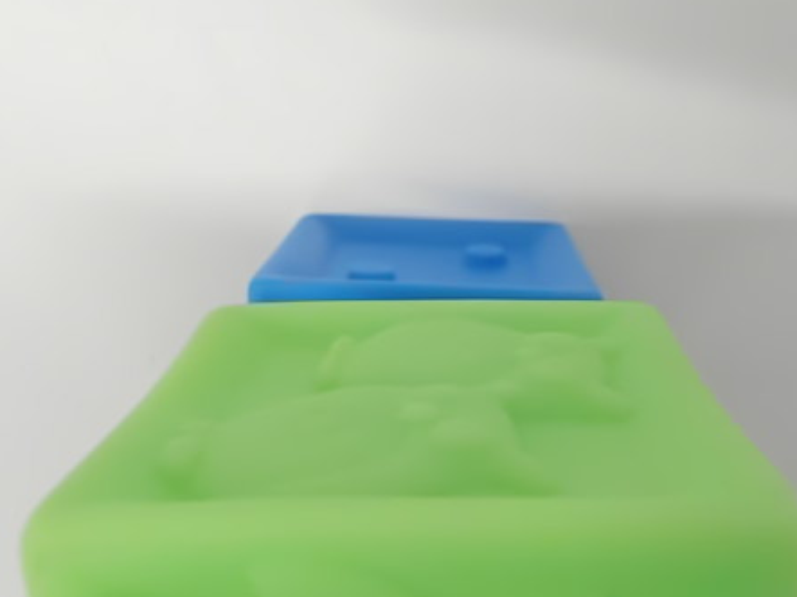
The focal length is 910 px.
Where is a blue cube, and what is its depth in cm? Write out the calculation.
Pixel: (358, 258)
Edge pixels: (270, 258), (578, 256)
Size in pixels = sqrt((578 - 270)^2 + (258 - 256)^2) = 308 px
Actual size ≈ 5.6 cm
Distance = focal length * actual size / size in pixels = 910 * 5.6 / 308 = 16.5 cm
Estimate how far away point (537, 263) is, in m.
0.168
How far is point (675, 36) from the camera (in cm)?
17.7
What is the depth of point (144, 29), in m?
0.177
